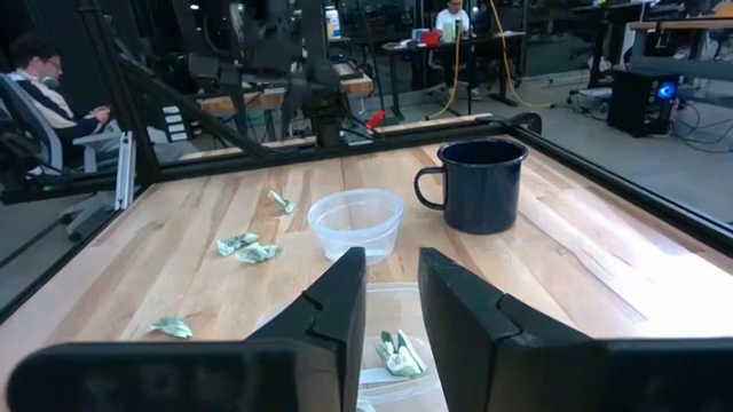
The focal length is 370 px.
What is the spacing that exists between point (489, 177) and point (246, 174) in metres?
0.488

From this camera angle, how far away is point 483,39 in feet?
11.322

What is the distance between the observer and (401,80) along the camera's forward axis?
4.010 meters

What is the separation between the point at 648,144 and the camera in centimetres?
268.7

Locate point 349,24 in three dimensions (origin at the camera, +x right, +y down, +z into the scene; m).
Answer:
(-0.149, -1.800, 3.679)

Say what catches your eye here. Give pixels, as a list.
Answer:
- person (47, 79)

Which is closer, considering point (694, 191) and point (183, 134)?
point (183, 134)

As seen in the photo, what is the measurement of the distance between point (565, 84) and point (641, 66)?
1.449m

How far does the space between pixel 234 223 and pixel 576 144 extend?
117.37 inches

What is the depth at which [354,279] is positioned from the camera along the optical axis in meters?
0.083

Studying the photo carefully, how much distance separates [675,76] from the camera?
266.7 cm

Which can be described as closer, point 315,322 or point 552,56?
point 315,322

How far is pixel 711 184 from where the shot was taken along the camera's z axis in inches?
81.42

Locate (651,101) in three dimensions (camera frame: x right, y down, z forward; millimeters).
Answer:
(2134, -782, 2747)

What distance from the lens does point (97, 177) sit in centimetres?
76.0

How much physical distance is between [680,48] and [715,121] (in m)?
0.649

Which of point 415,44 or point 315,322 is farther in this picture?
point 415,44

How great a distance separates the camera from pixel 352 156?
756 millimetres
